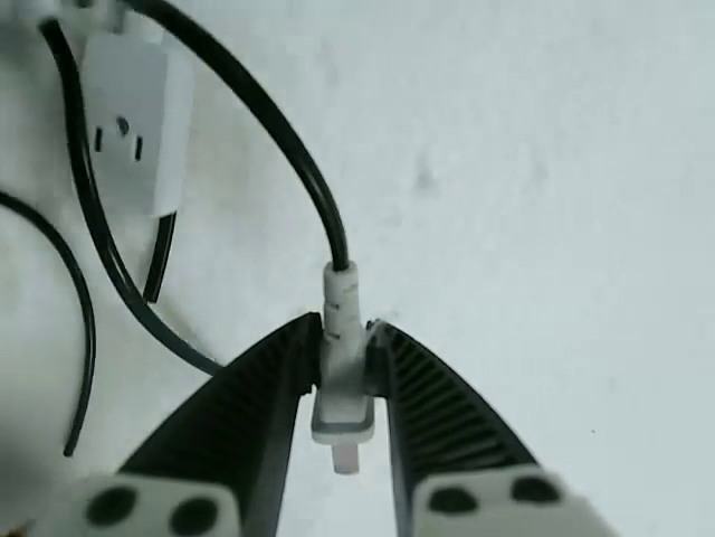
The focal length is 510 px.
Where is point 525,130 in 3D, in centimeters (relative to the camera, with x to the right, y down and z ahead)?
(6.6, -5.0, 19.3)

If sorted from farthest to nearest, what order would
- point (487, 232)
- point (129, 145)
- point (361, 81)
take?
point (487, 232), point (361, 81), point (129, 145)

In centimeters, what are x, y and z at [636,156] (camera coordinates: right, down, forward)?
(11.4, -4.2, 20.4)

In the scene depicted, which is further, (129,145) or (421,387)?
(129,145)

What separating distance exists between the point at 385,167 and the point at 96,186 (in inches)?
3.77

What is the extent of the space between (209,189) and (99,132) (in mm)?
39

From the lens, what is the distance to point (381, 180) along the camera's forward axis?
0.612 ft

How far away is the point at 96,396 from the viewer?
7.26 inches

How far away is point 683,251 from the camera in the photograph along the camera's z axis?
217 millimetres

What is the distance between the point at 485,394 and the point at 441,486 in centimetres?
14.5

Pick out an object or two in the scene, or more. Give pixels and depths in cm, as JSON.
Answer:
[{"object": "white outlet socket", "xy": [132, 123], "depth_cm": 14.8}, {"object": "white two-prong plug", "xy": [341, 369], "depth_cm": 12.6}]

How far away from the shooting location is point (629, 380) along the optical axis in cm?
22.6

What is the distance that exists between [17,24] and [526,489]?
0.185 m

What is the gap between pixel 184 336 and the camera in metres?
0.186

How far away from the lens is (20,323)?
0.174 m

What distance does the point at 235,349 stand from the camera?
0.190 metres

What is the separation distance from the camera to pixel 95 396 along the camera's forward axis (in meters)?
0.184

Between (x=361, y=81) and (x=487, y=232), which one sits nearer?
(x=361, y=81)
